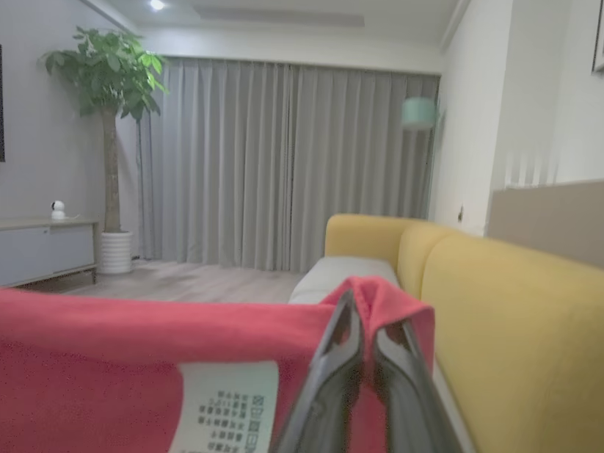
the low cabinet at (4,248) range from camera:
2.30 m
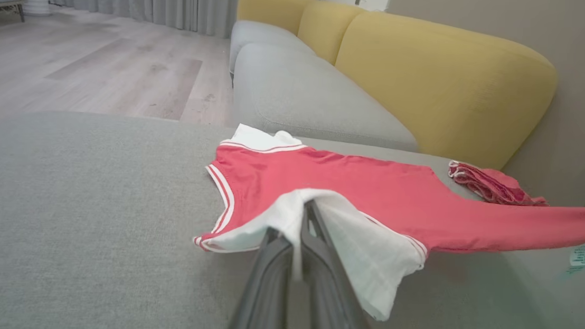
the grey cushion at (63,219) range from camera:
0.25 m
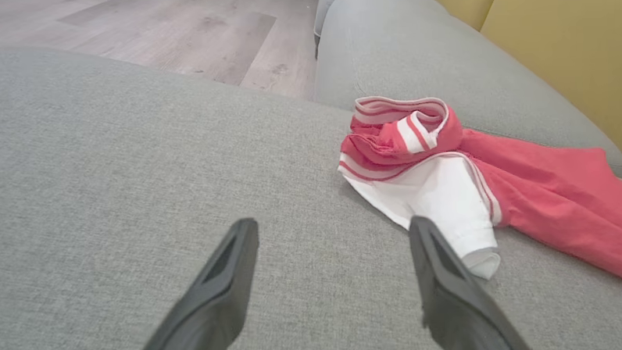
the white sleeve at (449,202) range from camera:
0.24 m
